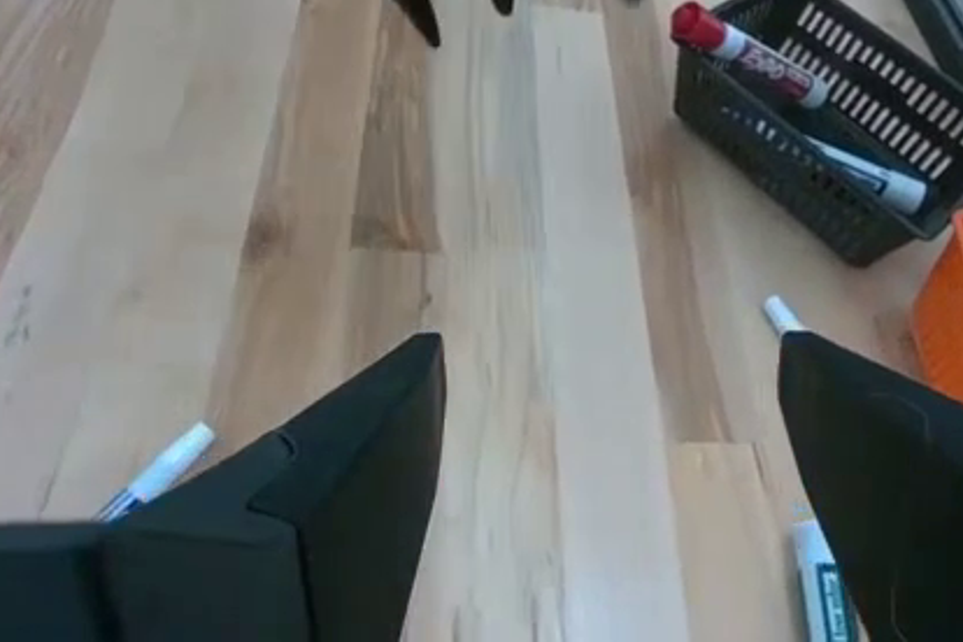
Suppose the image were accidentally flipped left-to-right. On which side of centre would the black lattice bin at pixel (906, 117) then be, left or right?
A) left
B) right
A
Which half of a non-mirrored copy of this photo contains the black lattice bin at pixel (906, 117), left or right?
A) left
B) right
B
